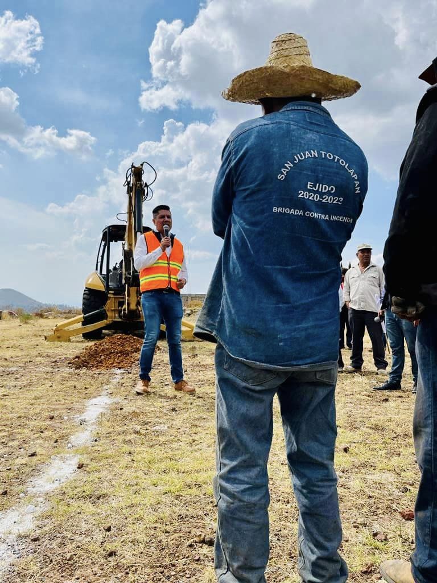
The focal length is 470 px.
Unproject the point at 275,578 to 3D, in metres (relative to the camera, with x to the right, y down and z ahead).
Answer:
(0.25, 1.27, 2.06)

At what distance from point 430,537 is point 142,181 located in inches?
394

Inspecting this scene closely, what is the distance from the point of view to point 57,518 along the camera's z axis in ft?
8.38

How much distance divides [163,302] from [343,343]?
5.51 meters

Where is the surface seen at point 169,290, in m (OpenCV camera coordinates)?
(-0.56, -0.01, 5.33)

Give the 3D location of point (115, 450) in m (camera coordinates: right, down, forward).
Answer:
(-0.79, 1.21, 3.57)

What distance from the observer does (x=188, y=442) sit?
375 centimetres

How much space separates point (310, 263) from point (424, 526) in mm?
1080

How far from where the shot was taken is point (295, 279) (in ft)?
5.63

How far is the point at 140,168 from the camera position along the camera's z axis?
423 inches

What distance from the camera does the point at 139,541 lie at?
7.66ft

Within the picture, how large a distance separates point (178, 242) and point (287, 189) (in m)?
4.07

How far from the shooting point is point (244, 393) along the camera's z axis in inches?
67.9

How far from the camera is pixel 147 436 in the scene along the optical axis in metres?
3.89

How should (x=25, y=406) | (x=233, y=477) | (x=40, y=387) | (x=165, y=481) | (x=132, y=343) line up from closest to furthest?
(x=233, y=477), (x=165, y=481), (x=25, y=406), (x=40, y=387), (x=132, y=343)

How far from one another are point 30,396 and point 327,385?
4.51 m

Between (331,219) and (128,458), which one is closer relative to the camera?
(331,219)

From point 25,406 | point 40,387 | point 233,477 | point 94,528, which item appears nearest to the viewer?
point 233,477

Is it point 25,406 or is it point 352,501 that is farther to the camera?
point 25,406

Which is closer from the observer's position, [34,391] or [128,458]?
[128,458]

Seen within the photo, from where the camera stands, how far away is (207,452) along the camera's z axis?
11.6 ft

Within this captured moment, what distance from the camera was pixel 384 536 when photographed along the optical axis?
241 cm

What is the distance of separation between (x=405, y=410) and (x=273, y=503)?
9.44ft
